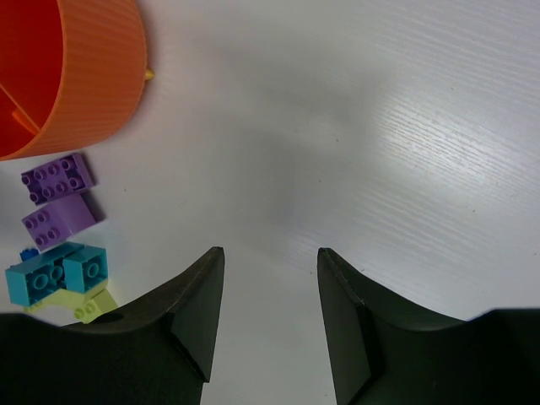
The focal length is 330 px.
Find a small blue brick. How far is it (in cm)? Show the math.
Pixel: (85, 266)
Endpoints: (84, 248), (87, 290)
Size in the image = √((87 - 84)² + (290 - 248)²) = 42 px
Actual size ≈ 3.9 cm
Depth = focal length · actual size / size in the image = 330 · 3.9 / 42 = 30.6 cm
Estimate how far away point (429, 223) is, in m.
0.24
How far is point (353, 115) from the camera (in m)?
0.23
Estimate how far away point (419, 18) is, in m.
0.21
